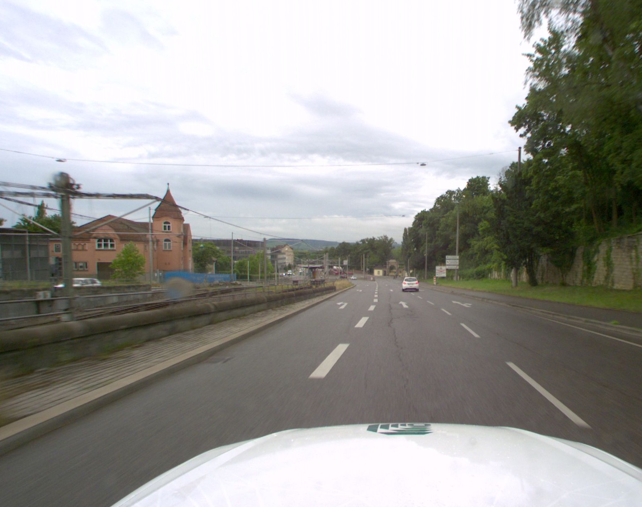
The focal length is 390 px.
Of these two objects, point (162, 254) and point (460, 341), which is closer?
point (460, 341)

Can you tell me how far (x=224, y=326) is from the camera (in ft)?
37.5

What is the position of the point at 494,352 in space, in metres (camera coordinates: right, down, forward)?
(3.36, 1.88, 6.95)

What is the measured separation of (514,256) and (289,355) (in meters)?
25.4

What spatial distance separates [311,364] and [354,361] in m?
0.76

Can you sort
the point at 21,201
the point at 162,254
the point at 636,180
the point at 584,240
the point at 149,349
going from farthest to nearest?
the point at 162,254 → the point at 584,240 → the point at 21,201 → the point at 636,180 → the point at 149,349

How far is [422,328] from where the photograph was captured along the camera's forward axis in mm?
10699

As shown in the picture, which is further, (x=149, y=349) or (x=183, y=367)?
(x=149, y=349)

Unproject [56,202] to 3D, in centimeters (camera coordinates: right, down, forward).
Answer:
(-1094, -208, 1931)

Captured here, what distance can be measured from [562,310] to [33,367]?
1468cm

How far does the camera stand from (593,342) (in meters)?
7.55

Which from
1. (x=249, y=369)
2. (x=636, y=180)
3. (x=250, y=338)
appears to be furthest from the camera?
(x=636, y=180)

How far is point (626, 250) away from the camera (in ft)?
62.5

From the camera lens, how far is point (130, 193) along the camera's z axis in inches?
767

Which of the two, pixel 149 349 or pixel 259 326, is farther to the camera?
pixel 259 326

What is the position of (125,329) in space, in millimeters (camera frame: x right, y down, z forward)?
(-3732, 1517, 8554)

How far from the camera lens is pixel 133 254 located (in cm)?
6136

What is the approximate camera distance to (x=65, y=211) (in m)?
19.7

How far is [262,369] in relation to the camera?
6.54 m

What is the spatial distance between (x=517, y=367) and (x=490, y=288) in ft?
84.1

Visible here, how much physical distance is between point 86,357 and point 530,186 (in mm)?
26464

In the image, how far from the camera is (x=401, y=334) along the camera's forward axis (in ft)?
31.9

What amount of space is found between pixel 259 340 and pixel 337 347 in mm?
2320
